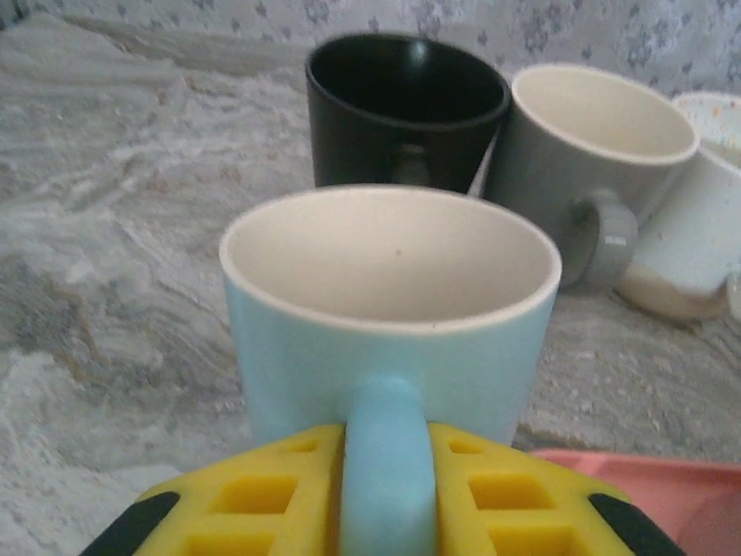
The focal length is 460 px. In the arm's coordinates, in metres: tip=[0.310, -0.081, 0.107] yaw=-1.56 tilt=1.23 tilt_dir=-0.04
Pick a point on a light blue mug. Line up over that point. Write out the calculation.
Light blue mug: pixel (382, 348)
Spot straight below the gripper: (382, 449)
Error right in the picture ≈ -0.003 m
Error up in the picture ≈ 0.013 m
Picture right, in the arm's axes = (cos(yaw), sin(yaw)) = (cos(-1.56), sin(-1.56)) = (0.011, -1.000)
Picture up, in the arm's axes = (-sin(yaw), cos(yaw)) = (1.000, 0.011)
Move = error right × picture right + error up × picture up = -0.003 × (0.011, -1.000) + 0.013 × (1.000, 0.011) = (0.013, 0.003) m
Goal = tip + move = (0.310, -0.081) + (0.013, 0.003) = (0.323, -0.078) m
Length of the move = √(0.013² + 0.003²) = 0.013 m
Lined up before moving (within 0.02 m)? 0.013 < 0.02, so yes
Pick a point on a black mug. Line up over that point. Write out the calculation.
Black mug: pixel (405, 110)
Spot straight below the gripper: (382, 449)
Error right in the picture ≈ 0.013 m
Error up in the picture ≈ 0.176 m
Picture right, in the arm's axes = (cos(yaw), sin(yaw)) = (cos(-1.56), sin(-1.56)) = (0.011, -1.000)
Picture up, in the arm's axes = (-sin(yaw), cos(yaw)) = (1.000, 0.011)
Move = error right × picture right + error up × picture up = 0.013 × (0.011, -1.000) + 0.176 × (1.000, 0.011) = (0.176, -0.011) m
Goal = tip + move = (0.310, -0.081) + (0.176, -0.011) = (0.486, -0.092) m
Length of the move = √(0.176² + (-0.011)²) = 0.176 m
Lined up before moving (within 0.02 m)? 0.176 ≥ 0.02, so no
